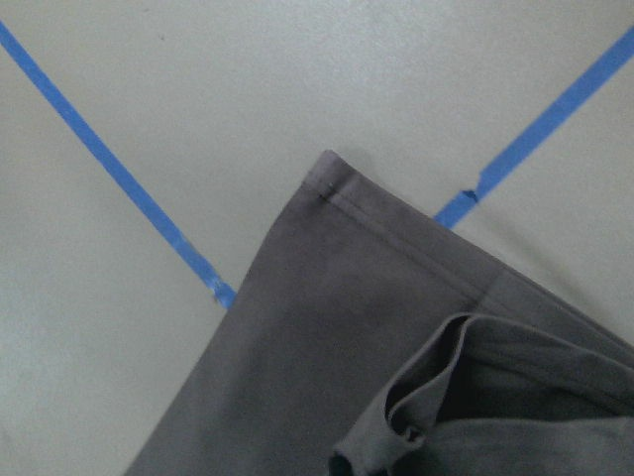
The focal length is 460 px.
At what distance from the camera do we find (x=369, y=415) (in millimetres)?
179

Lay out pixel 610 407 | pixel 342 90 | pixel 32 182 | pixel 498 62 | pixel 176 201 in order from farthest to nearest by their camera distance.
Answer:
pixel 32 182
pixel 176 201
pixel 342 90
pixel 498 62
pixel 610 407

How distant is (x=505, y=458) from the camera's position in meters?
0.200

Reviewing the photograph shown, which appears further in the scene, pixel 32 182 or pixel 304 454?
pixel 32 182

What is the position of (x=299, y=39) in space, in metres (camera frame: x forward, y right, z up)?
(0.246, -0.010, 0.106)

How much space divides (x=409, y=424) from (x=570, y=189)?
5.04 inches

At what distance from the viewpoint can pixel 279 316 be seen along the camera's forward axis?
0.789 feet

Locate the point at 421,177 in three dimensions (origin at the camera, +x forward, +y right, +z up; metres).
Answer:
(0.226, 0.051, 0.029)

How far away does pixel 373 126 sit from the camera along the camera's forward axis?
0.765 feet

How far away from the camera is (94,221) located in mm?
276

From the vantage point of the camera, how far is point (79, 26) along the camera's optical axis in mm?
282

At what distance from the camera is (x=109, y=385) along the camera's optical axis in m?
0.270

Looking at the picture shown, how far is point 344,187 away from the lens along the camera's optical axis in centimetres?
23.6

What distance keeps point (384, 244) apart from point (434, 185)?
38 mm

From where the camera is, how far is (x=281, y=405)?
0.239 metres

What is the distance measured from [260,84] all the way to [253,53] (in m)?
0.019

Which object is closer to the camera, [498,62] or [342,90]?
[498,62]

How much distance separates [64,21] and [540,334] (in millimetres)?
322

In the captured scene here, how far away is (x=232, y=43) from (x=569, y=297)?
0.217 metres

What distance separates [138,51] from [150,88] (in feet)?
0.081

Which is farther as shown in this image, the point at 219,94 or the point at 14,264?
the point at 14,264

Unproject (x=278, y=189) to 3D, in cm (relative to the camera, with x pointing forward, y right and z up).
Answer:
(24.6, -2.1, 2.5)

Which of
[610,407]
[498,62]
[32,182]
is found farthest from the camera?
[32,182]
